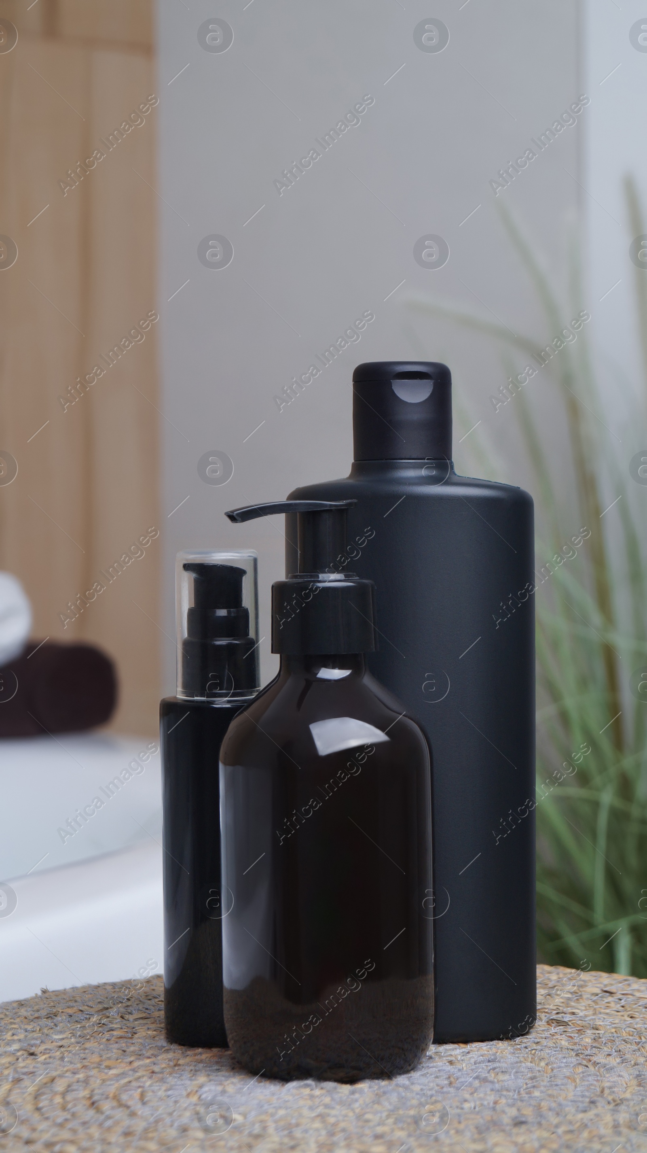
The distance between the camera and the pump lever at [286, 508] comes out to 49.5 centimetres.
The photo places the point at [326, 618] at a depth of 49.3 centimetres.
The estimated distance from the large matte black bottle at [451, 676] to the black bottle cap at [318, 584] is 6.5 centimetres.
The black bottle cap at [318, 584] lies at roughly 49.3 centimetres from the camera.
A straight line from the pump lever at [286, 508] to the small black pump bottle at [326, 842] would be 10.2 centimetres long.
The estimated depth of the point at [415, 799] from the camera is 48.9 centimetres.
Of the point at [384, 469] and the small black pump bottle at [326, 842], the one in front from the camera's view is the small black pump bottle at [326, 842].
